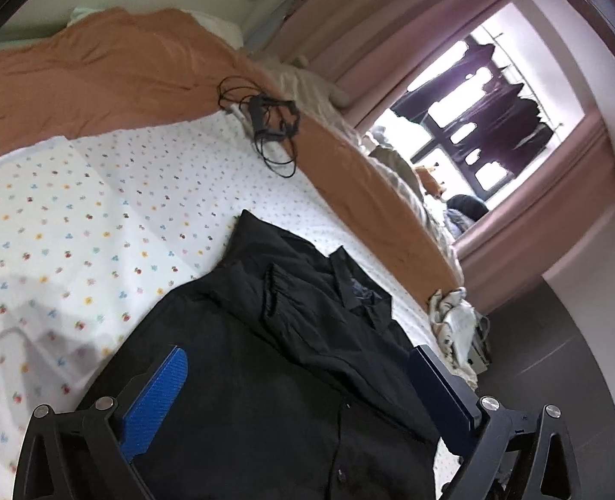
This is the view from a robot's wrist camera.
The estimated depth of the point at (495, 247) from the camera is 1433 millimeters.
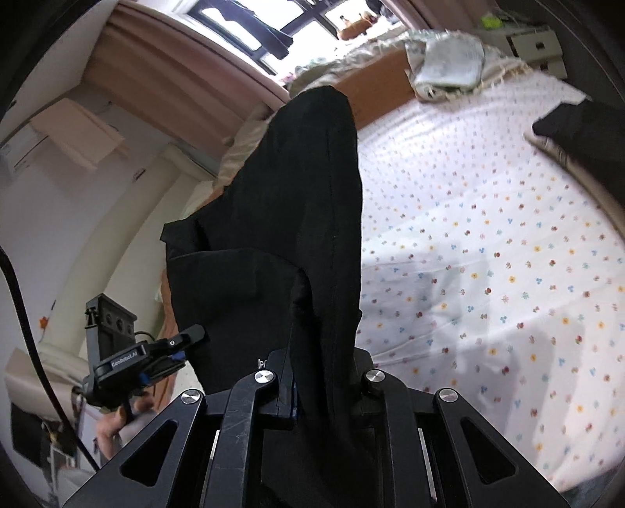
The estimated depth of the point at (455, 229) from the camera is 270 millimeters.
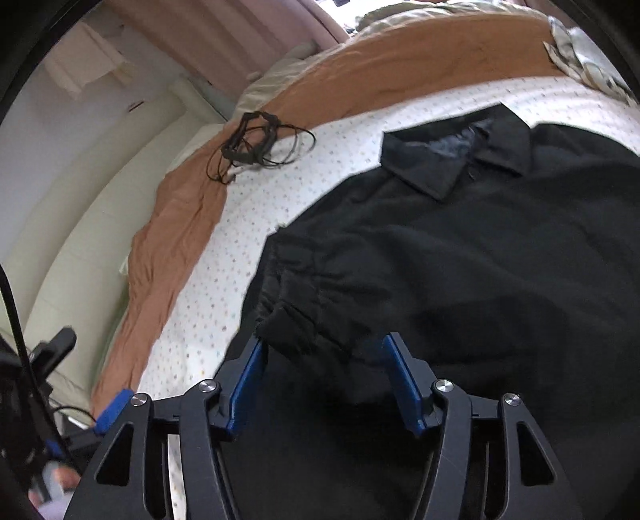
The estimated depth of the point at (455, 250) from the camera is 155 millimeters.
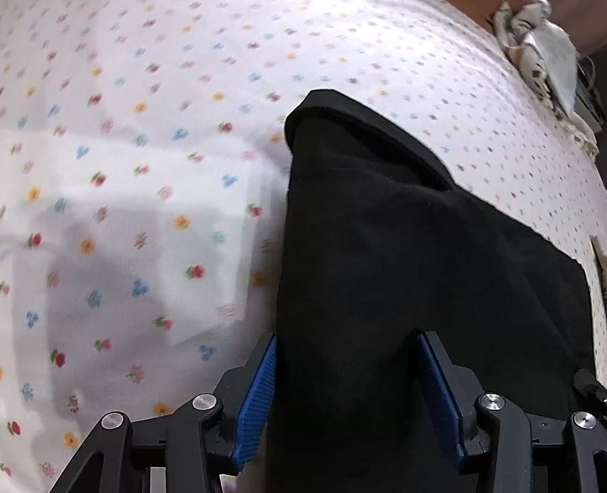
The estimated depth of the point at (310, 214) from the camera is 132 millimeters.
